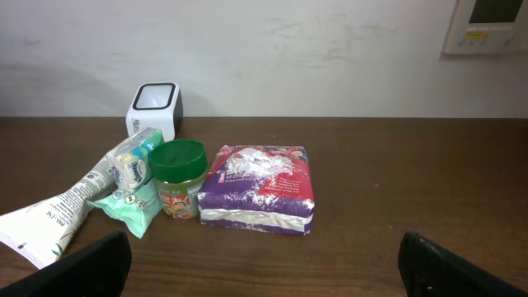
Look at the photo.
Does the green lid near (178, 157) sit sideways between the tube near (39, 227) and the image's right edge? Yes
Copying the photo's arrangement of the green lid near (178, 157) and the tube near (39, 227) onto a shelf, which side would the green lid near (178, 157) occupy, left or right? Right
